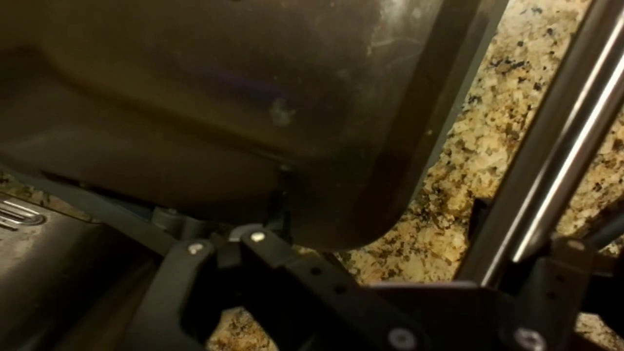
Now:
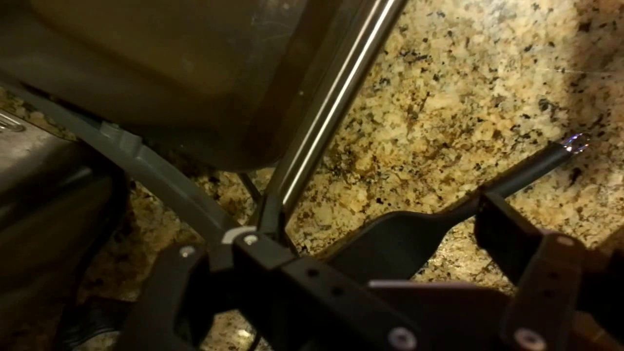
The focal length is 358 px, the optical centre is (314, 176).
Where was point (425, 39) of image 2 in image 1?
[520, 42]
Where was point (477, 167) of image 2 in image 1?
[596, 188]
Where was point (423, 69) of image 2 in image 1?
[520, 79]
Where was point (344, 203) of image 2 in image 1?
[438, 252]
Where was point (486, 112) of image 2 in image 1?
hidden
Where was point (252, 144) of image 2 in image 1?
[367, 211]
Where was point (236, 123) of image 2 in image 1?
[346, 187]
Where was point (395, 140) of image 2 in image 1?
[493, 169]
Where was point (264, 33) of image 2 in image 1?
[387, 56]
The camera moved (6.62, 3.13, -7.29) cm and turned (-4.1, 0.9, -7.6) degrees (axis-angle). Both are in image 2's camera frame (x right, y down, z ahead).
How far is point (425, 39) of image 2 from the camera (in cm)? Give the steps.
Same point in image 1: (520, 42)
Lens distortion: small
With the camera's turn undone = (520, 42) rotated by (4.1, -0.9, 7.6) degrees = (536, 42)
Disparity in x = 536 - 425 = 111 px
Pixels from centre = 536 - 314 = 222 px
Depth = (focal length * move right - pixels from centre * move ahead) / disparity = (358 * 6.62 - 222 * (-7.29)) / 111 = (2369.96 - (-1618.38)) / 111 = 3988.34 / 111 = 35.9 cm
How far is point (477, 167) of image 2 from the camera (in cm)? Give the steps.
Same point in image 1: (596, 188)
Lens distortion: small
With the camera's turn undone = (596, 188) rotated by (4.1, -0.9, 7.6) degrees = (584, 199)
Disparity in x = 584 - 477 = 107 px
Pixels from centre = 584 - 314 = 270 px
Depth = (focal length * move right - pixels from centre * move ahead) / disparity = (358 * 6.62 - 270 * (-7.29)) / 107 = (2369.96 - (-1968.3)) / 107 = 4338.26 / 107 = 40.5 cm
